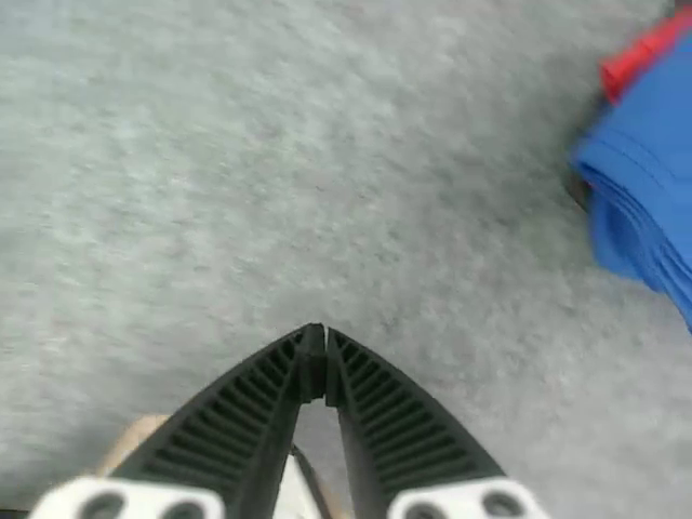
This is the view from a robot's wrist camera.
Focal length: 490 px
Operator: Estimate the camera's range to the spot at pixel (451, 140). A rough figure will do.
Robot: 24 cm
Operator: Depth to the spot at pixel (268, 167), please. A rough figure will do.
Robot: 23 cm
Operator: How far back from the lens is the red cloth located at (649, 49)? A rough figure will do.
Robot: 22 cm
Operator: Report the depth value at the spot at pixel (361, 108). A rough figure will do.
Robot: 23 cm
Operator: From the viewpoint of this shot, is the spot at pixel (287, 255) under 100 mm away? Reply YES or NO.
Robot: NO
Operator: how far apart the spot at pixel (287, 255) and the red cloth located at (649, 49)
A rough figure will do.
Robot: 19 cm
